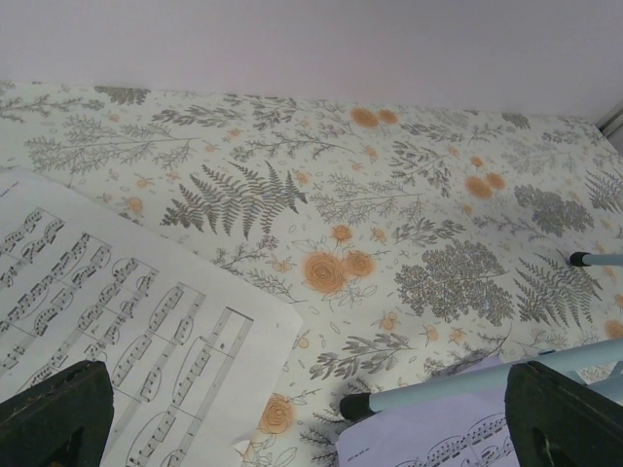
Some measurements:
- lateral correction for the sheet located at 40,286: left
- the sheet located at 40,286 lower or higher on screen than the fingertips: higher
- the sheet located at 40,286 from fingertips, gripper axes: 21.1 cm to the left, then 10.7 cm down, then 20.7 cm forward
